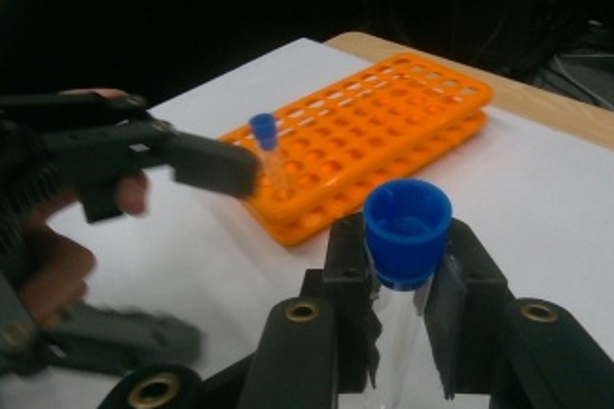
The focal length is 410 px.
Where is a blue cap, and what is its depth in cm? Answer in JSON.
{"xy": [408, 205], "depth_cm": 8.5}
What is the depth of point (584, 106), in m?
0.457
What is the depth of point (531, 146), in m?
0.385
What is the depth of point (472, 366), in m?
0.080
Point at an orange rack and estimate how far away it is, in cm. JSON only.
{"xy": [379, 124], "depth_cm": 36.2}
